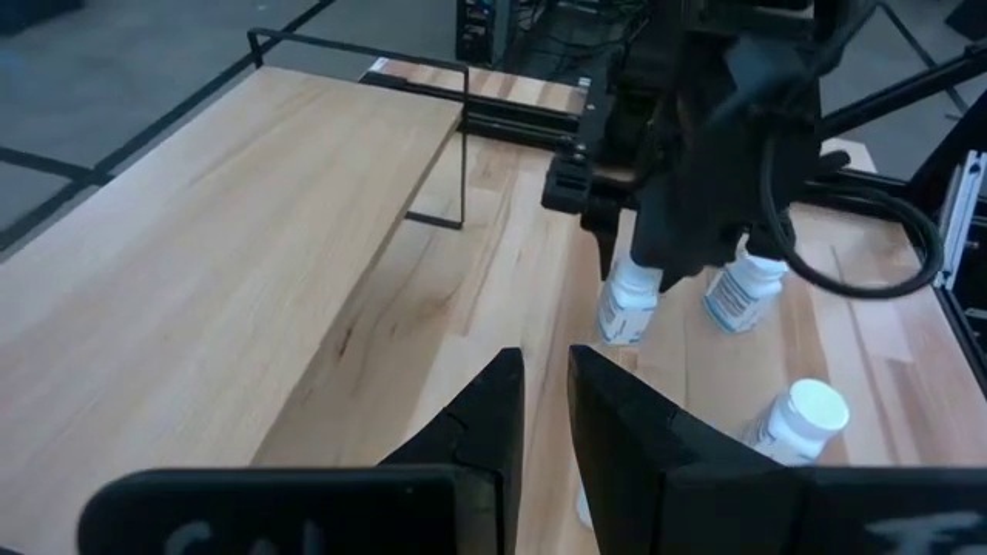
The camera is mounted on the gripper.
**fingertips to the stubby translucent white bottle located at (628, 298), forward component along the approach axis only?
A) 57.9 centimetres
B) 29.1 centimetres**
B) 29.1 centimetres

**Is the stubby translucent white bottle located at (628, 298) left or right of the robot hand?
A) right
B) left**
A) right

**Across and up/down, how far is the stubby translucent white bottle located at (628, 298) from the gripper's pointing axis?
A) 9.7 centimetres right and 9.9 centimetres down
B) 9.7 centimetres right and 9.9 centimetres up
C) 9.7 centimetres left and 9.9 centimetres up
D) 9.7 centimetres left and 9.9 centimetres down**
A) 9.7 centimetres right and 9.9 centimetres down

